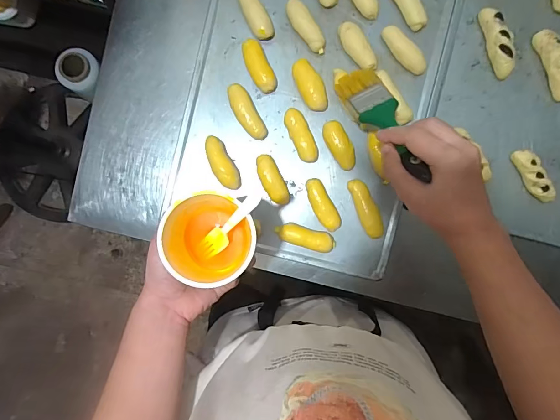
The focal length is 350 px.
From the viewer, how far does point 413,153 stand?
1.135 feet

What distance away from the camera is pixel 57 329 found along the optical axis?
1.273 m

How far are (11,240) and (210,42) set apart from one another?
1.228m

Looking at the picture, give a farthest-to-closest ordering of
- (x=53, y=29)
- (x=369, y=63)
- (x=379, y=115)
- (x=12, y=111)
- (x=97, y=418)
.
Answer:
(x=12, y=111), (x=53, y=29), (x=369, y=63), (x=379, y=115), (x=97, y=418)

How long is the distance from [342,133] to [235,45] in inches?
7.75

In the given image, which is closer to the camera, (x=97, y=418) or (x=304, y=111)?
(x=97, y=418)

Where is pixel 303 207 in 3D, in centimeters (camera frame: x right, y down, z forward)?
(3.4, -0.4, 50.6)

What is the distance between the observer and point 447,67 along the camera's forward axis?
498mm

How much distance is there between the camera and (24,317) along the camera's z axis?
1.290 m

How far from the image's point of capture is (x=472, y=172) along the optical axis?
1.059ft

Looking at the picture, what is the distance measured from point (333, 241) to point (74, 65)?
27.72 inches

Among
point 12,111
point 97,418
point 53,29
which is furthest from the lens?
point 12,111

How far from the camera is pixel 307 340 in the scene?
0.354m

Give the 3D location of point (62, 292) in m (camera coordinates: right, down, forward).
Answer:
(-0.795, 0.300, 1.292)

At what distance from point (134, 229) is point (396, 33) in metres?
0.459

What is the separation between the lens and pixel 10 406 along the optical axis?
50.79 inches

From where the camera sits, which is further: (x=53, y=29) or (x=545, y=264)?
(x=53, y=29)

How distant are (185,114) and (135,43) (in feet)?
0.409

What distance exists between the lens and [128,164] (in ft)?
1.679

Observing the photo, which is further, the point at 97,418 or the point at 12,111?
the point at 12,111

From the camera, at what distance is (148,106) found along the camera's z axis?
20.05 inches

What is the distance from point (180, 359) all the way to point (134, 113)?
34.3 centimetres

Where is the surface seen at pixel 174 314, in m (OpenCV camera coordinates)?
(-0.111, 0.110, 0.373)
